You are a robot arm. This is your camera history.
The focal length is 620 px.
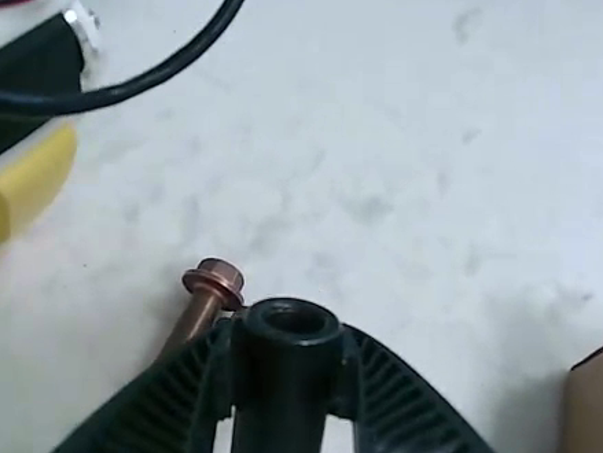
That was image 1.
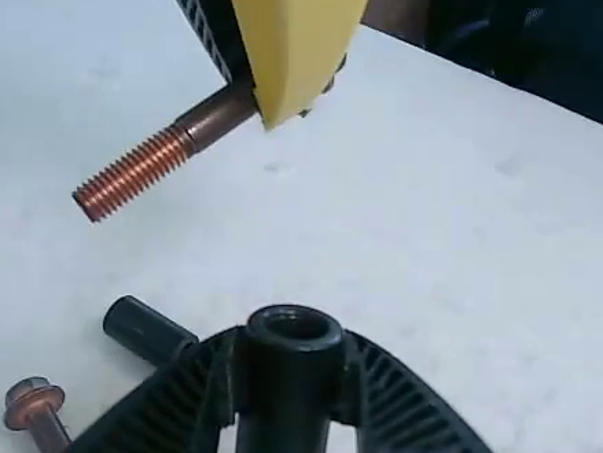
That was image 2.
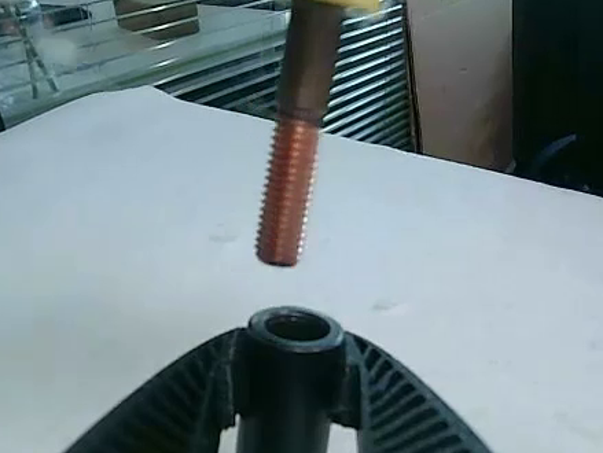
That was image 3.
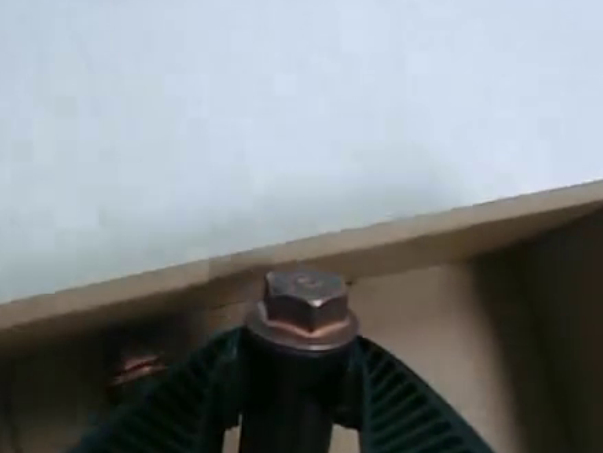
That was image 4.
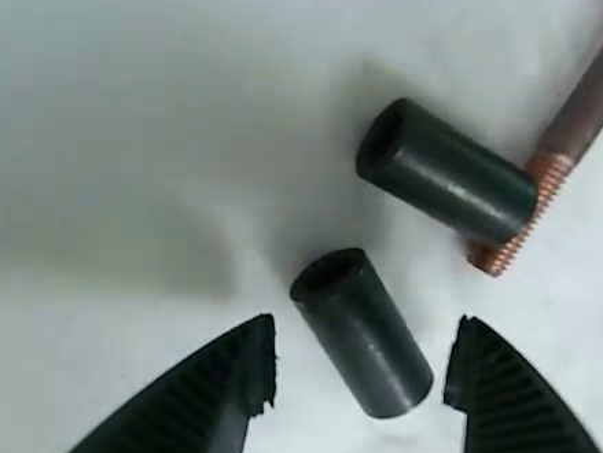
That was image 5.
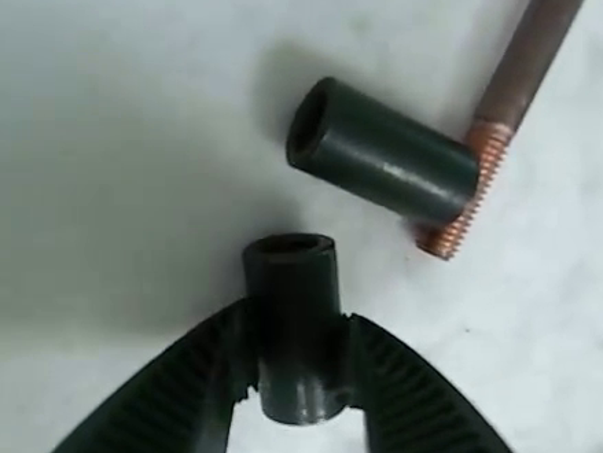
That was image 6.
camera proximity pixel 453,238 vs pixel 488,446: pixel 488,446
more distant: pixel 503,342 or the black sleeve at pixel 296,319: pixel 503,342
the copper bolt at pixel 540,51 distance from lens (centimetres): 13.8
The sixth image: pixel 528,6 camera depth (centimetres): 14.3
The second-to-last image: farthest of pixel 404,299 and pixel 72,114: pixel 404,299
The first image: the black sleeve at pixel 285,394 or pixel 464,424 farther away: black sleeve at pixel 285,394
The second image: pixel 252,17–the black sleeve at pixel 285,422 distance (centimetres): 8.0
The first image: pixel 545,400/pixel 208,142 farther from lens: pixel 208,142
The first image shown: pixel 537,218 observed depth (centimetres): 25.0
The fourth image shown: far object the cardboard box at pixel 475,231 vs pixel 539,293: pixel 539,293
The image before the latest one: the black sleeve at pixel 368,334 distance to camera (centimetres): 13.7
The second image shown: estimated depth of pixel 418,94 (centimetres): 41.4
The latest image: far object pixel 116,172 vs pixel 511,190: pixel 511,190
